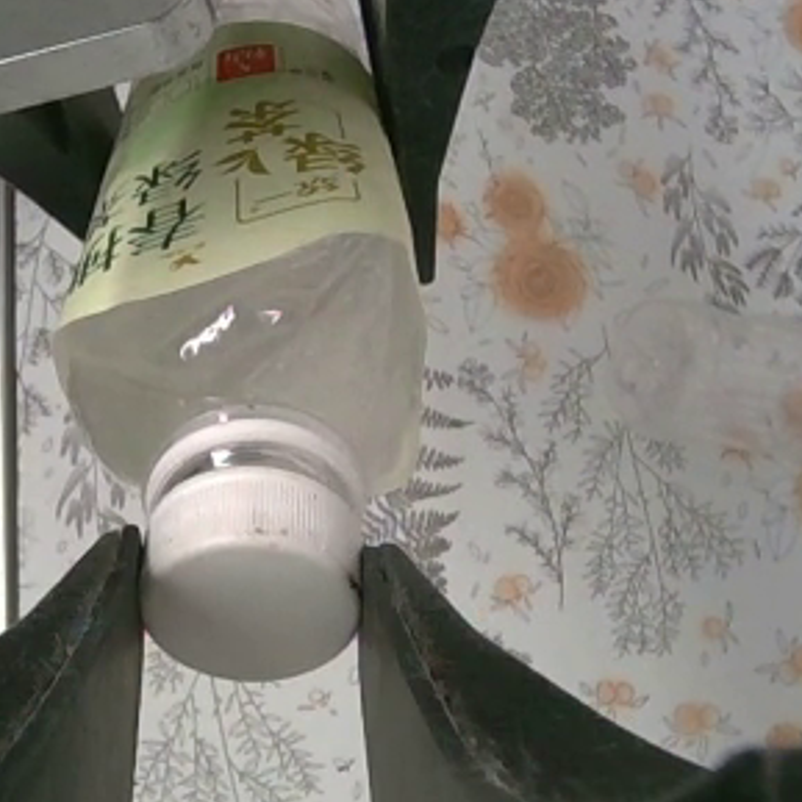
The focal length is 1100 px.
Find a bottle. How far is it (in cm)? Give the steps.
Position in the image: (240, 345)
Edges: (63, 375), (414, 282)
Apparent span = √((414 − 63)² + (375 − 282)²) = 363 px
Real span ≈ 5.8 cm
Depth = focal length × real span ÷ apparent span = 1100 × 5.8 ÷ 363 = 17.6 cm
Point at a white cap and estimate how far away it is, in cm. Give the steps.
Position in the image: (251, 553)
Edges: (244, 679), (261, 419)
Apparent span = √((261 − 244)² + (679 − 419)²) = 261 px
Real span ≈ 3.6 cm
Depth = focal length × real span ÷ apparent span = 1100 × 3.6 ÷ 261 = 15.2 cm
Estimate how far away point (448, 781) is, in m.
0.078
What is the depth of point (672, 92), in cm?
56.7
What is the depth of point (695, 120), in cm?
56.3
